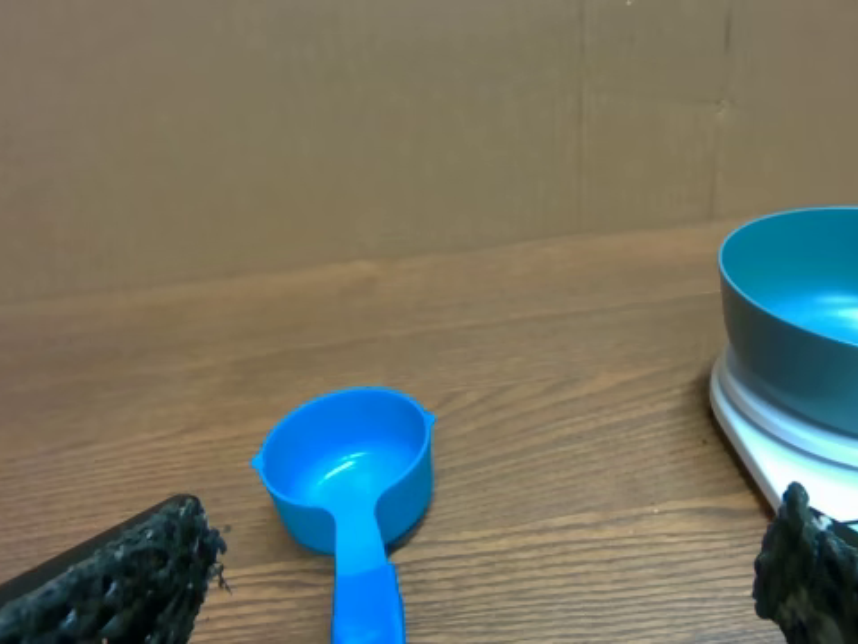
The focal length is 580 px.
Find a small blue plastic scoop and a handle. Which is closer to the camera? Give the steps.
Small blue plastic scoop: at (342, 462), depth ≈ 33.1 cm
Handle: at (365, 605), depth ≈ 21.3 cm
Comparison: 21.3 < 33.1
Closer: handle
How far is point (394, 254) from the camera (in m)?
0.608
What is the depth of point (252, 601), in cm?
27.1
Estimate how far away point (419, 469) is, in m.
0.282
